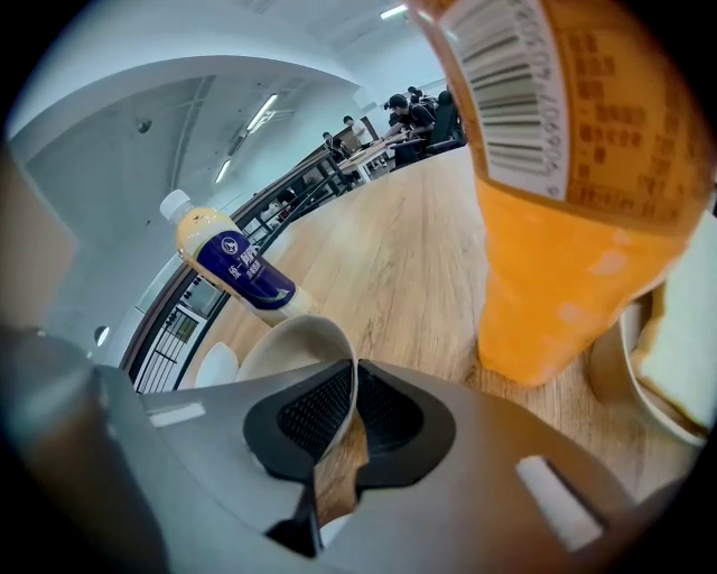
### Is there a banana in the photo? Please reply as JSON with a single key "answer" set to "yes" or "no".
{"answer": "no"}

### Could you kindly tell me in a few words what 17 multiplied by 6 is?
It is 102.

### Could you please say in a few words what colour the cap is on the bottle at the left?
It is white.

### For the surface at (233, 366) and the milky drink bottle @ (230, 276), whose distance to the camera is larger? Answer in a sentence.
That's the surface at (233, 366).

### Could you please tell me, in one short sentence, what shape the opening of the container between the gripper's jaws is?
The container's opening is round.

